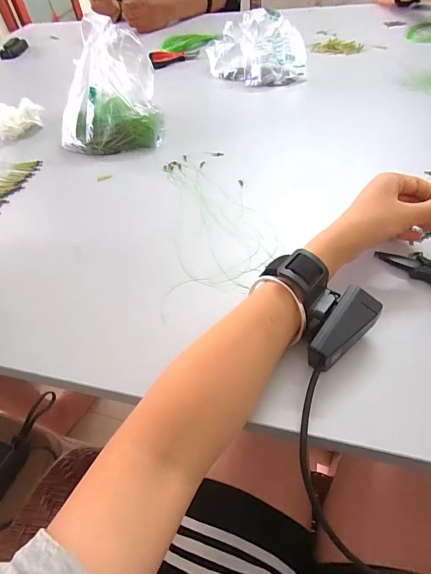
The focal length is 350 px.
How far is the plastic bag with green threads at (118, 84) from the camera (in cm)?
54.8
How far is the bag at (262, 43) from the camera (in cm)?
67.3
